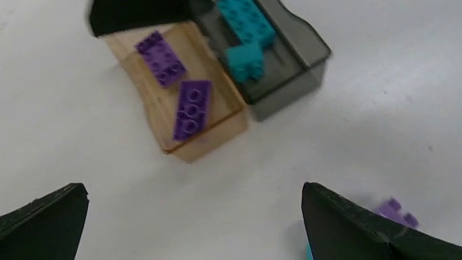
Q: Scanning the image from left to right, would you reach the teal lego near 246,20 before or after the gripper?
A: after
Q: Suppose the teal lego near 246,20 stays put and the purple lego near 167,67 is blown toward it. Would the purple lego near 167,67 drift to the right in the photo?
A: yes
